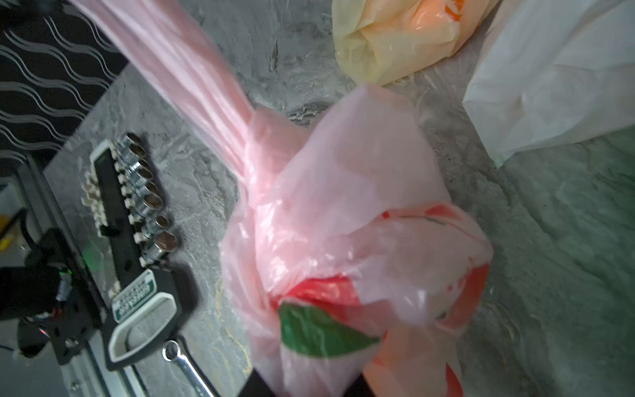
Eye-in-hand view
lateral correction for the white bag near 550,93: right
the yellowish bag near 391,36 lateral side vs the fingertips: right
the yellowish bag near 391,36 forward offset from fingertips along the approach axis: 21.9 centimeters
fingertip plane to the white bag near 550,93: 11.4 centimeters
